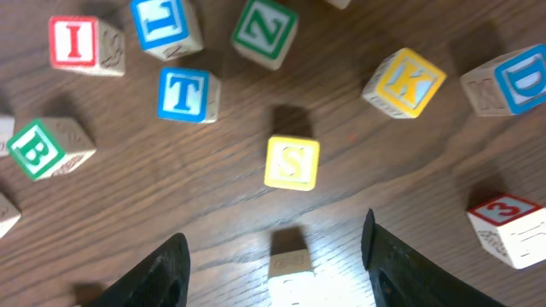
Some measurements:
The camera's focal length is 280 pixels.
- If the image were flipped only top to bottom, which side of the green block located at 35,149 would the yellow cube located at 293,152 be on, right or left?
- Right
- Suppose someone exchanges the positions of the yellow cube located at 293,152 and the green block located at 35,149; where would the green block located at 35,149 sit relative to the yellow cube located at 293,152 in the photo, left or right?
- Right
